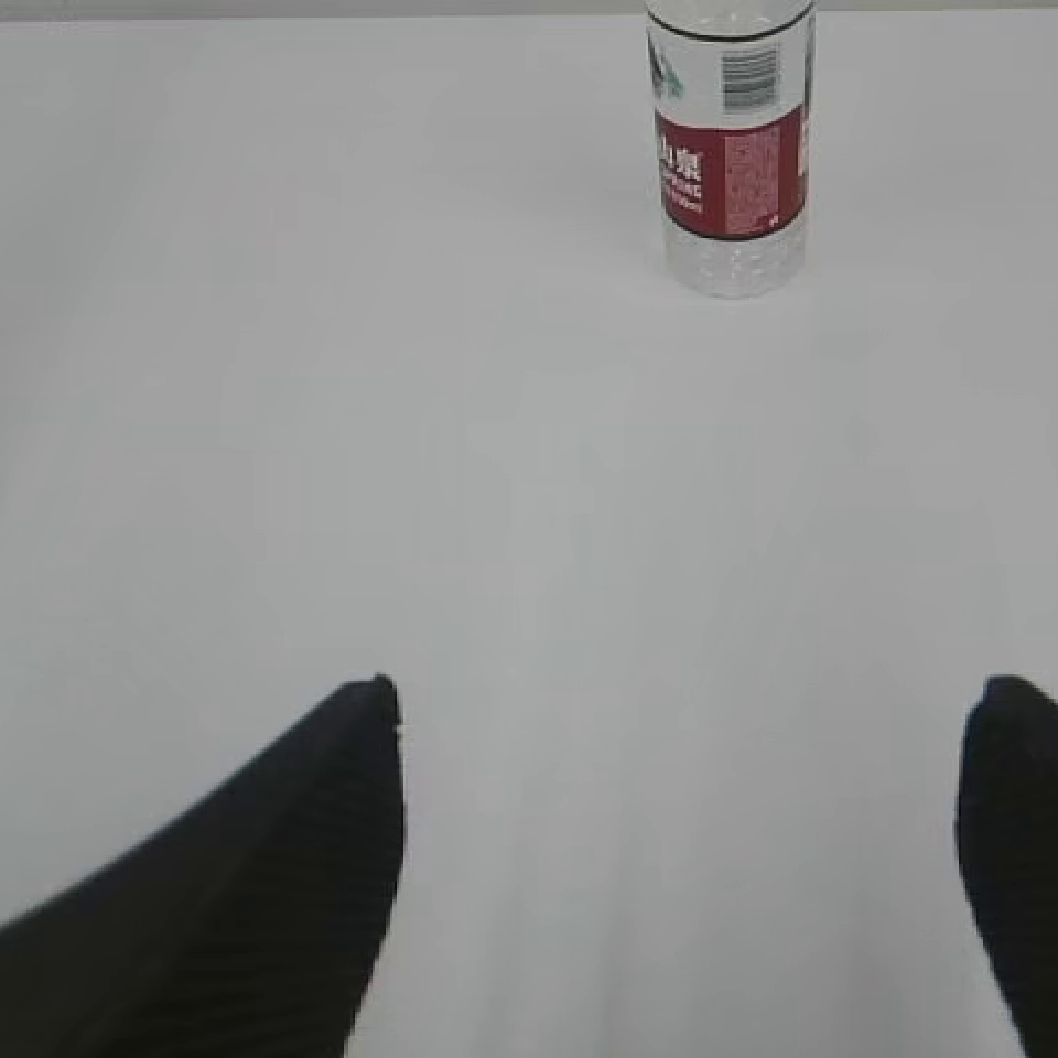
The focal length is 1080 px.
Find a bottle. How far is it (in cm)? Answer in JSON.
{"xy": [730, 60], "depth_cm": 39.1}
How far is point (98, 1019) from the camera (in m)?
0.06
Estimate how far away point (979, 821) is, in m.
0.11
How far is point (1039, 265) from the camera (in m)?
0.49
